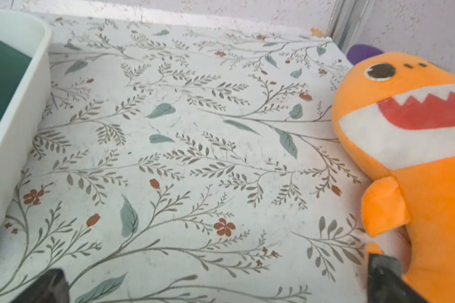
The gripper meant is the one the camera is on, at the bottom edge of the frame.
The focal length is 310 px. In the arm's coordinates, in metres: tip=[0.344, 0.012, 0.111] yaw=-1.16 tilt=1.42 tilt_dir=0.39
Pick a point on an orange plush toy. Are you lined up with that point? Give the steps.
Orange plush toy: at (438, 184)
Where the gripper would land if lowered straight down: below the image
Gap right in the image ≈ 0.156 m
Gap up in the image ≈ 0.100 m
Image right, in the arm's axes = (cos(yaw), sin(yaw)) = (cos(-1.16), sin(-1.16)) = (0.399, -0.917)
Image up, in the arm's axes = (-sin(yaw), cos(yaw)) = (0.917, 0.399)
Move = gap right · image right + gap up · image up = 0.156 · (0.399, -0.917) + 0.100 · (0.917, 0.399) = (0.154, -0.103) m
New position = tip + move = (0.344, 0.012) + (0.154, -0.103) = (0.498, -0.091) m
Distance to move = √(0.154² + (-0.103)²) = 0.185 m
Lined up (within 0.02 m)? 0.185 ≥ 0.02, so no
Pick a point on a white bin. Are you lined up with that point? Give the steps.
White bin: at (7, 184)
Where the gripper would land if lowered straight down: below the image
Gap right in the image ≈ -0.129 m
Gap up in the image ≈ 0.088 m
Image right, in the arm's axes = (cos(yaw), sin(yaw)) = (cos(-1.16), sin(-1.16)) = (0.399, -0.917)
Image up, in the arm's axes = (-sin(yaw), cos(yaw)) = (0.917, 0.399)
Move = gap right · image right + gap up · image up = -0.129 · (0.399, -0.917) + 0.088 · (0.917, 0.399) = (0.029, 0.153) m
New position = tip + move = (0.344, 0.012) + (0.029, 0.153) = (0.373, 0.165) m
Distance to move = √(0.029² + 0.153²) = 0.156 m
Lined up (within 0.02 m)? 0.156 ≥ 0.02, so no
